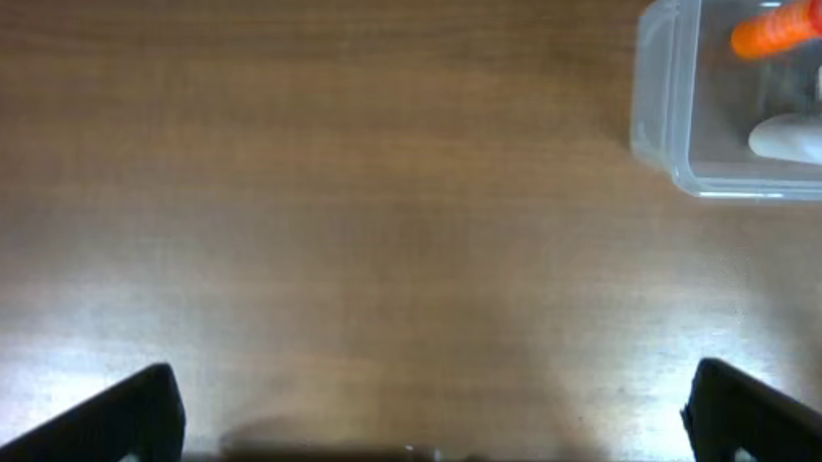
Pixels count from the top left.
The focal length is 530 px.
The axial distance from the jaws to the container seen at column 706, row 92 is 30.0 cm.
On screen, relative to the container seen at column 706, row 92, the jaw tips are lower.
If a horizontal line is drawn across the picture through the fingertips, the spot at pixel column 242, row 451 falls below it.
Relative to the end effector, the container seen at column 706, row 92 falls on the right.
